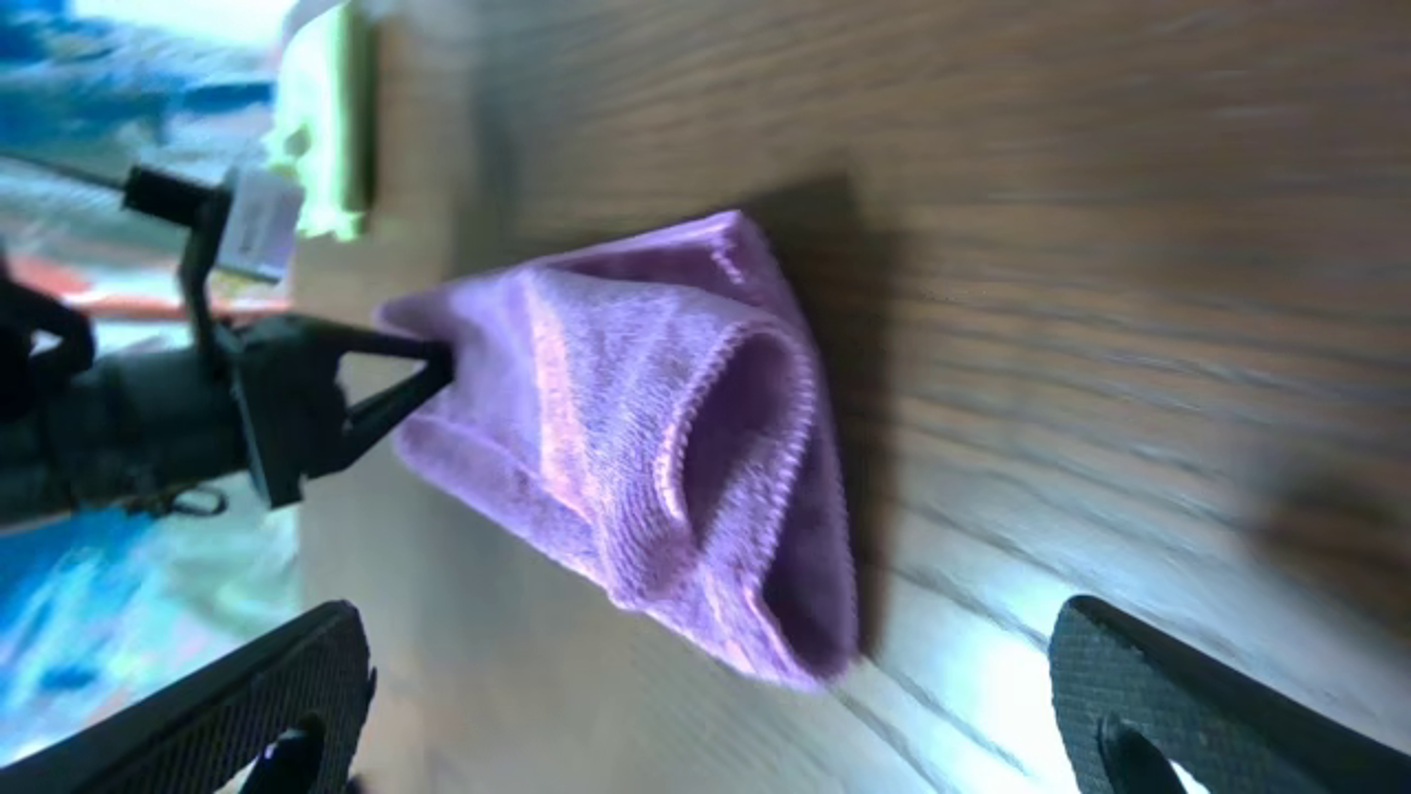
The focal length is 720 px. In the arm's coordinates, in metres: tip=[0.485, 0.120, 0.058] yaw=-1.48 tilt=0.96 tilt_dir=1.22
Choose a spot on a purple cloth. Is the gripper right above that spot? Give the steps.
Purple cloth: at (625, 431)
Where the gripper would land: (968, 566)
Offset right in the image ≈ -0.067 m
Offset up in the image ≈ 0.021 m
Image right, in the arm's axes = (cos(yaw), sin(yaw)) = (cos(-1.48), sin(-1.48)) = (0.091, -0.996)
Image up, in the arm's axes = (-sin(yaw), cos(yaw)) = (0.996, 0.091)
Move = offset right × image right + offset up × image up = -0.067 × (0.091, -0.996) + 0.021 × (0.996, 0.091) = (0.015, 0.069) m
Goal = tip + move = (0.485, 0.120) + (0.015, 0.069) = (0.500, 0.189) m
Length of the move = √(0.015² + 0.069²) = 0.071 m
Lined up (within 0.02 m)? 0.071 ≥ 0.02, so no
